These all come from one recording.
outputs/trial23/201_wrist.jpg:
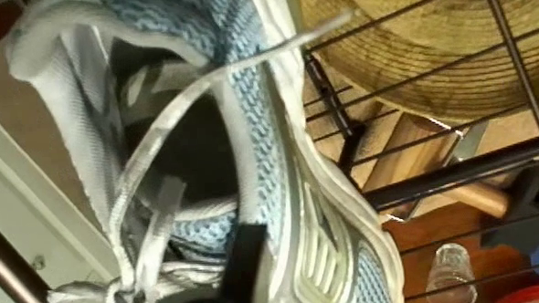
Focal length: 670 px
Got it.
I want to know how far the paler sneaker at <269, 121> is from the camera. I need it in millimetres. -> 227
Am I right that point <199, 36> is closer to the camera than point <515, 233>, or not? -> yes
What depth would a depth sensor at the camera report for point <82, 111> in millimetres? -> 239
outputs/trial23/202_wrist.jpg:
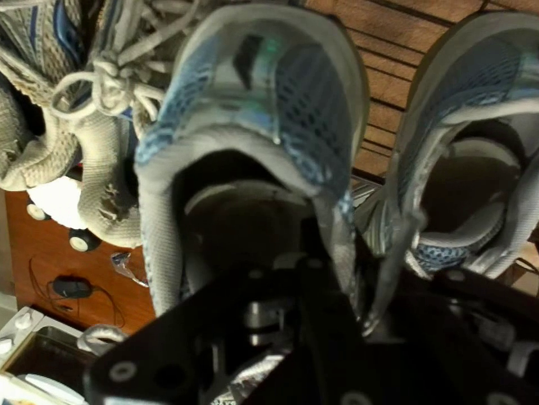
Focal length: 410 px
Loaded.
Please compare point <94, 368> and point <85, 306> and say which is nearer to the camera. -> point <94, 368>
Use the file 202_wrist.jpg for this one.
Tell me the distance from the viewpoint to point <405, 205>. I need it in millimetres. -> 222
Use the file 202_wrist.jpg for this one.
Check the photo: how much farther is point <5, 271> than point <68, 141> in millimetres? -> 2091
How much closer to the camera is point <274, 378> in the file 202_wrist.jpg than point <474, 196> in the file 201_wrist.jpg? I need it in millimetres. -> 552
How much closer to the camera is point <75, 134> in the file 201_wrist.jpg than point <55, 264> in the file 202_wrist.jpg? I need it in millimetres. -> 744
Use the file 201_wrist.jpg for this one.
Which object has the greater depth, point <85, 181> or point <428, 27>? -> point <428, 27>
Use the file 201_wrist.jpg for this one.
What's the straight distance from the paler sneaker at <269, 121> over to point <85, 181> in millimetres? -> 68
